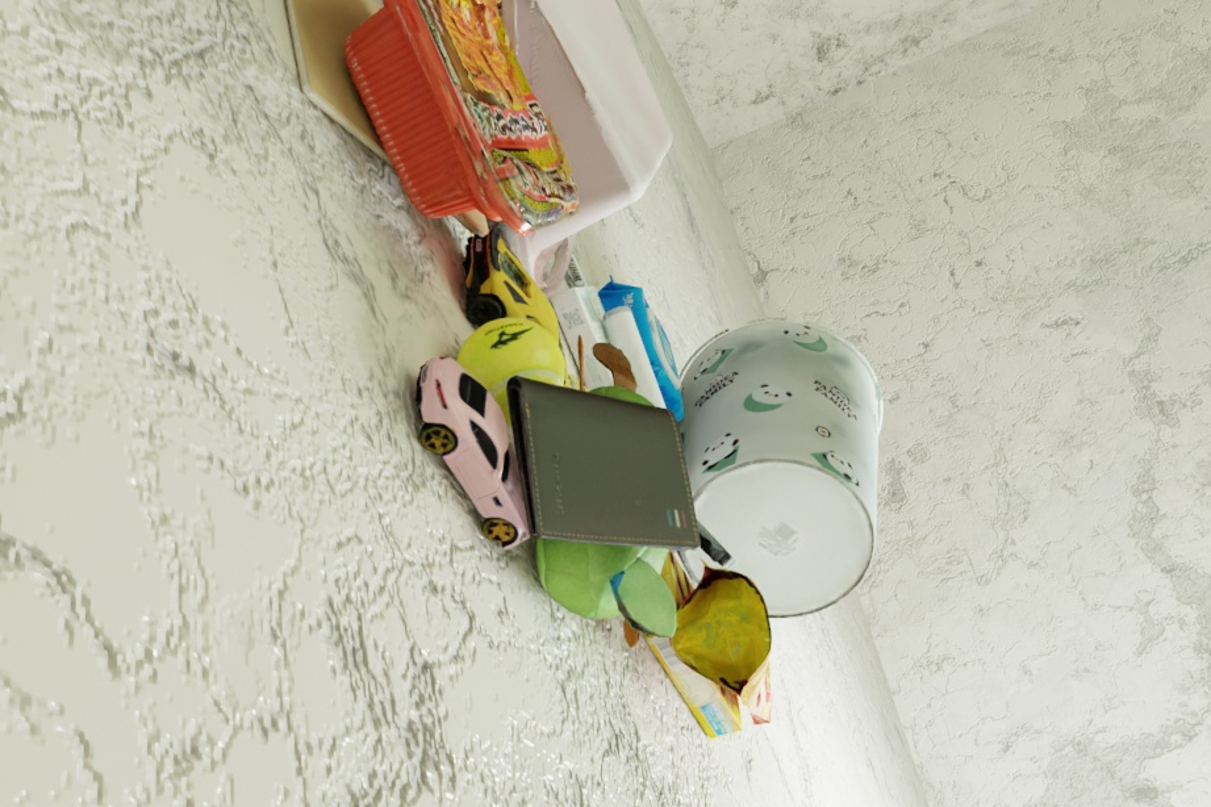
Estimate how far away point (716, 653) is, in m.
0.901
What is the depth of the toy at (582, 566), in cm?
80.4
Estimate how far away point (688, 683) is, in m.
0.964
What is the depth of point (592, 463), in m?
0.689
